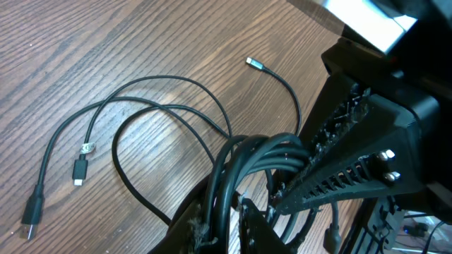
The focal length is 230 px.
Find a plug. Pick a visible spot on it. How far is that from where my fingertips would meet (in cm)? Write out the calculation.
Where the fingertips would meet: pixel (224, 208), depth ≈ 9.5 cm
Plug: pixel (30, 221), depth ≈ 21.8 cm
Forward = object depth − fingertip depth = 21.8 − 9.5 = 12.3 cm
Right of the fingertips ≈ -18.7 cm
Down from the fingertips ≈ 5.7 cm
Distance = √(forward² + right² + down²) = √(12.3² + (-18.7)² + 5.7²) = 23.1 cm
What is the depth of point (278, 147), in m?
0.11
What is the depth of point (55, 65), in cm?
25.4
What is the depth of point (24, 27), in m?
0.25
